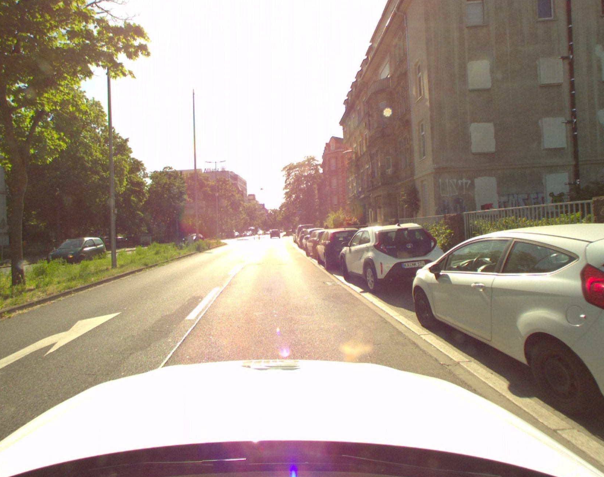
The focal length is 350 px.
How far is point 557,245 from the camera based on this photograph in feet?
11.0

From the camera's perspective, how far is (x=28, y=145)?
7966mm

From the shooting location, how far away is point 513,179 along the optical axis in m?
21.6

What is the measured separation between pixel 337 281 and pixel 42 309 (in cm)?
745

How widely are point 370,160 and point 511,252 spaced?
28.5m

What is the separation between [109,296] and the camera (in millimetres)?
8137

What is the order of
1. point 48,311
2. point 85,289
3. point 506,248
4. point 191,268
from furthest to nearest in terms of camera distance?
point 191,268
point 85,289
point 48,311
point 506,248

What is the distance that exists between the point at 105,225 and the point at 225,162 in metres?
18.3

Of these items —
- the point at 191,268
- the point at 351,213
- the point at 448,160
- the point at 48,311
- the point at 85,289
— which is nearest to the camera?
the point at 48,311

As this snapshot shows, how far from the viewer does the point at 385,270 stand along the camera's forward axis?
320 inches

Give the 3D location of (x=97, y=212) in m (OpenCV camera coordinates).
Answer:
(-24.12, -3.01, 39.04)

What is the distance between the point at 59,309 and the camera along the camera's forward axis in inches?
262

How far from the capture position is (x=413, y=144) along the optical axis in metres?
24.6

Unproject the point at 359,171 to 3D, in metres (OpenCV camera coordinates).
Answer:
(6.29, -7.53, 41.04)

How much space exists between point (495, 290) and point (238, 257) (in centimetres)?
1748

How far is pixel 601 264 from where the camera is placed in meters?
2.99

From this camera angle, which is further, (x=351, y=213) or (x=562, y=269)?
(x=351, y=213)

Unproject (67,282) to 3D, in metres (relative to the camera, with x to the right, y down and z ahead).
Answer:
(-6.45, 1.19, 9.13)

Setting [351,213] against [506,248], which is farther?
[351,213]

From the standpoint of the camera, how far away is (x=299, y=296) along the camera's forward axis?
8.19m

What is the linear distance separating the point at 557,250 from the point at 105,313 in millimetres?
6770

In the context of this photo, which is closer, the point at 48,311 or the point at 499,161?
the point at 48,311

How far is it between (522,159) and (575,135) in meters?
3.17
